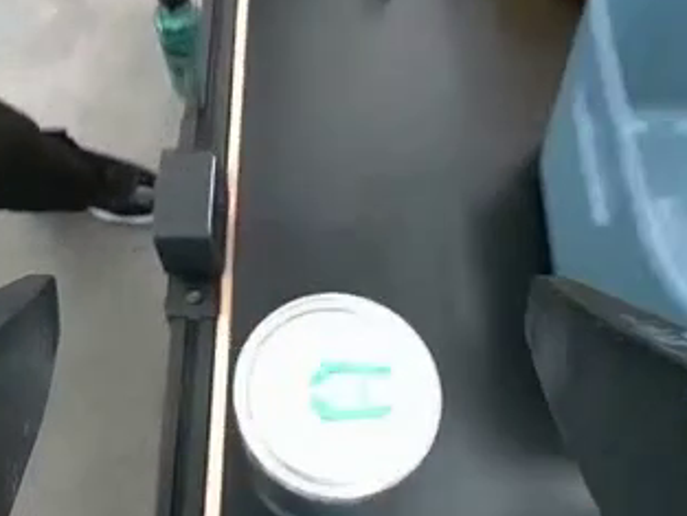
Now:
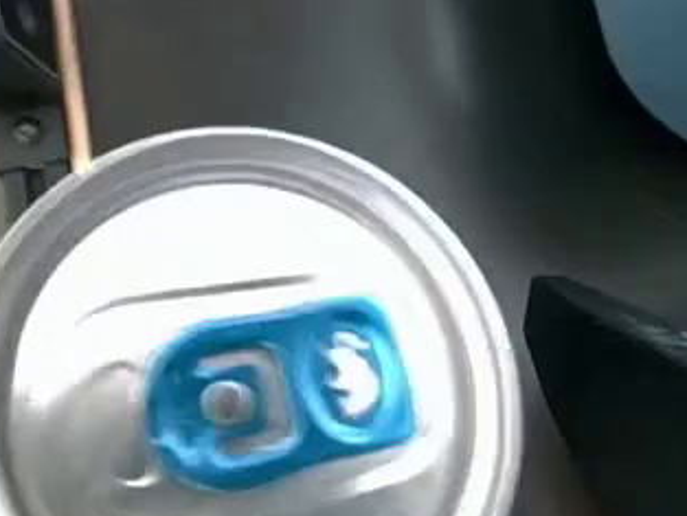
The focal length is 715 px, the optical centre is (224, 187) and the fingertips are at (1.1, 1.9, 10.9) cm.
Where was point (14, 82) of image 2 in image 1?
[201, 265]
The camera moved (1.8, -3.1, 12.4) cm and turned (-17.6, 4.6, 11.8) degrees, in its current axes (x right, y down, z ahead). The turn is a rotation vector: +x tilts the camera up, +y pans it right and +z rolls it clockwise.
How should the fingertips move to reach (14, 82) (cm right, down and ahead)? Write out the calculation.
Match in image 1: (201, 265)
Lens distortion: small
Without the rotation = (201, 265) rotated by (17.6, -4.6, -11.8) degrees = (136, 54)
Parallax in x = 136 - 14 = 122 px
Pixels from centre = 136 - 224 = -88 px
Depth = (focal length * move right - pixels from centre * move ahead) / parallax = (715 * 1.8 - (-88) * 12.4) / 122 = (1287 - (-1091.2)) / 122 = 2378.2 / 122 = 19.5 cm
Right of the camera = (x - centre x) * depth / focal length = (14 - 224) * 19.5 / 715 = -5.7 cm
Down from the camera = (y - centre y) * depth / focal length = (82 - 187) * 19.5 / 715 = -2.9 cm
Offset = (right, down, depth) - fingertips = (-5.7, -2.9, 19.5) - (1.1, 1.9, 10.9) = (-6.8, -4.8, 8.6) cm
Between the fingers? no
